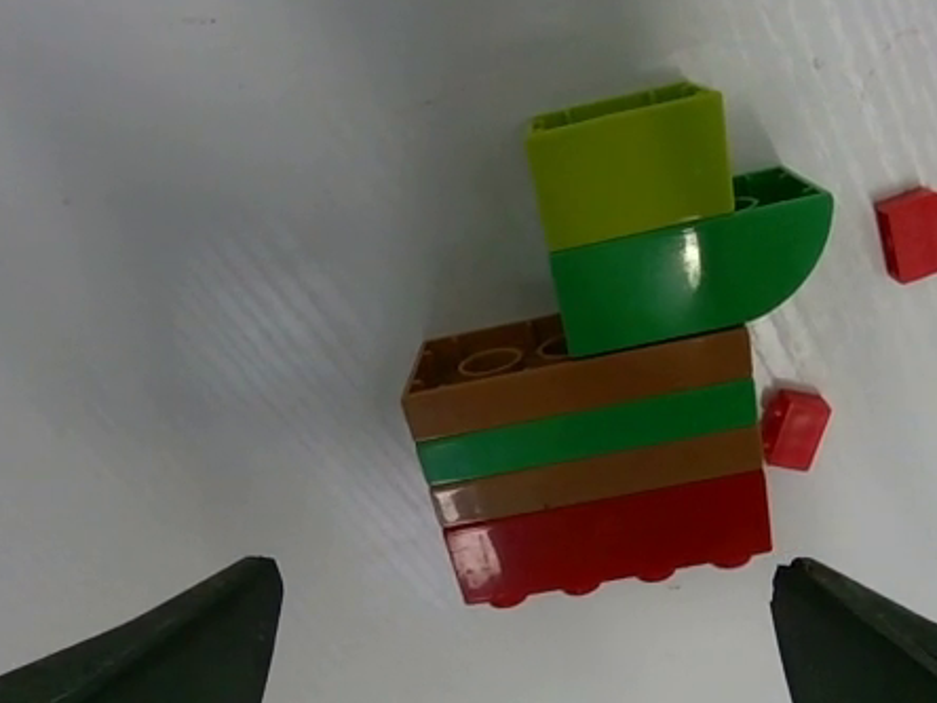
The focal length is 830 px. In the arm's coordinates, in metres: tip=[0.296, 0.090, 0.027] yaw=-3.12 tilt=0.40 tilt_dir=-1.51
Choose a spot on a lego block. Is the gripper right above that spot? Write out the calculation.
Lego block: pixel (638, 161)
Where the gripper would land: (525, 533)
Offset right in the image ≈ 0.019 m
Offset up in the image ≈ 0.070 m
Image right, in the arm's axes = (cos(yaw), sin(yaw)) = (cos(-3.12), sin(-3.12)) = (-1.000, -0.022)
Image up, in the arm's axes = (-sin(yaw), cos(yaw)) = (0.022, -1.000)
Move = offset right × image right + offset up × image up = 0.019 × (-1.000, -0.022) + 0.070 × (0.022, -1.000) = (-0.017, -0.070) m
Target = tip + move = (0.296, 0.090) + (-0.017, -0.070) = (0.279, 0.020) m
Distance to move = √((-0.017)² + (-0.070)²) = 0.072 m
Lined up (within 0.02 m)? 0.072 ≥ 0.02, so no
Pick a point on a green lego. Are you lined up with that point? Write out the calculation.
Green lego: pixel (642, 423)
Where the gripper would land: (525, 533)
Offset right in the image ≈ 0.022 m
Offset up in the image ≈ 0.024 m
Image right, in the arm's axes = (cos(yaw), sin(yaw)) = (cos(-3.12), sin(-3.12)) = (-1.000, -0.022)
Image up, in the arm's axes = (-sin(yaw), cos(yaw)) = (0.022, -1.000)
Move = offset right × image right + offset up × image up = 0.022 × (-1.000, -0.022) + 0.024 × (0.022, -1.000) = (-0.021, -0.024) m
Target = tip + move = (0.296, 0.090) + (-0.021, -0.024) = (0.275, 0.066) m
Distance to move = √((-0.021)² + (-0.024)²) = 0.032 m
Lined up (within 0.02 m)? 0.032 ≥ 0.02, so no
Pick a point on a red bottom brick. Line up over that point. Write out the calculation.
Red bottom brick: pixel (646, 535)
Where the gripper would land: (525, 533)
Offset right in the image ≈ 0.024 m
Offset up in the image ≈ 0.000 m
Image right, in the arm's axes = (cos(yaw), sin(yaw)) = (cos(-3.12), sin(-3.12)) = (-1.000, -0.022)
Image up, in the arm's axes = (-sin(yaw), cos(yaw)) = (0.022, -1.000)
Move = offset right × image right + offset up × image up = 0.024 × (-1.000, -0.022) + 0.000 × (0.022, -1.000) = (-0.024, -0.001) m
Target = tip + move = (0.296, 0.090) + (-0.024, -0.001) = (0.272, 0.089) m
Distance to move = √((-0.024)² + (-0.001)²) = 0.024 m
Lined up already (within 0.02 m)? 0.024 ≥ 0.02, so no
